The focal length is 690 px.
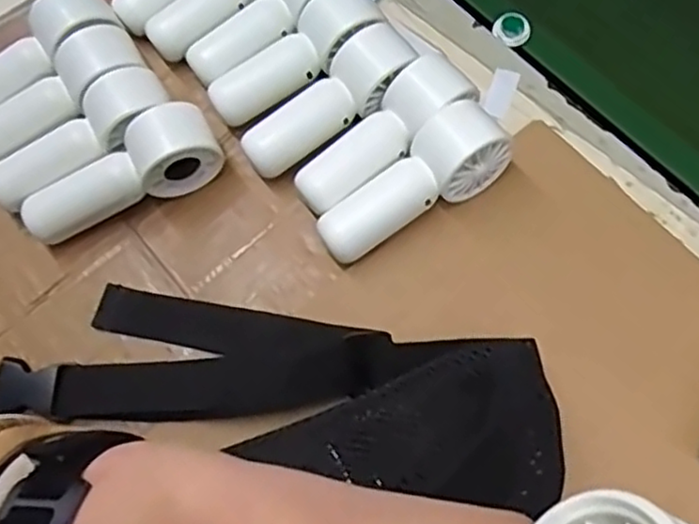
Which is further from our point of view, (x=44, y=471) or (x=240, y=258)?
(x=240, y=258)

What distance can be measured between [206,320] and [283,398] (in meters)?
0.07

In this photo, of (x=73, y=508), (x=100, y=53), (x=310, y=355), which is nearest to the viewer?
(x=73, y=508)

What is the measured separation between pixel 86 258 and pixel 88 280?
0.01 metres

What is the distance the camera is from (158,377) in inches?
14.09

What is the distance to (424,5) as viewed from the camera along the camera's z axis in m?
0.44

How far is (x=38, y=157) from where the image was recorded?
38.9 cm

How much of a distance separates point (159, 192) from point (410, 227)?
0.465ft

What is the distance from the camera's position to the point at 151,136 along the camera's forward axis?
370mm

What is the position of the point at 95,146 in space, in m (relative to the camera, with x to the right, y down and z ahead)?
(-0.142, -0.065, 0.383)

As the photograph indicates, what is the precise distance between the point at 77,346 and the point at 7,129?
0.13m

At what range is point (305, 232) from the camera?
38.7 cm

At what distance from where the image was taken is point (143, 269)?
0.39 metres

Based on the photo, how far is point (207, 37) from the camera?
0.40m

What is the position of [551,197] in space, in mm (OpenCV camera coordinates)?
(113, -36, 385)

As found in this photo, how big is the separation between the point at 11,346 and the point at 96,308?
0.161ft

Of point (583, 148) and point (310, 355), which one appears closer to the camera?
point (310, 355)

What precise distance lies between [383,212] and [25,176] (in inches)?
7.90

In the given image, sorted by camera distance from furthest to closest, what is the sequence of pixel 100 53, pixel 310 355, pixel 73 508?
pixel 100 53
pixel 310 355
pixel 73 508

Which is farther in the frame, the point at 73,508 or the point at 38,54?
the point at 38,54

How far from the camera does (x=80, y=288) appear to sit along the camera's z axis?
38.6 centimetres

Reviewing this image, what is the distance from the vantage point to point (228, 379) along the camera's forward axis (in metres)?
0.35

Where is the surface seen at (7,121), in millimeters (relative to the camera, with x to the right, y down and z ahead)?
(-195, -81, 392)
